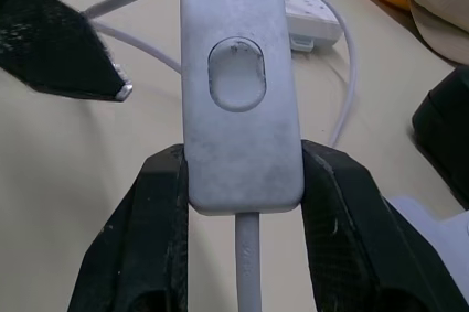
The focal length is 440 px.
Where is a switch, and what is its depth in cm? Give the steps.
Pixel: (232, 89)
Edges: (237, 38), (237, 111)
Apparent size = 111 - 38 = 73 px
Real size ≈ 1.6 cm
Depth = focal length × real size / apparent size = 440 × 1.6 / 73 = 9.6 cm
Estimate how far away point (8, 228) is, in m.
0.18
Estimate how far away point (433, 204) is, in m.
0.30
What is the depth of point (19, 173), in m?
0.20
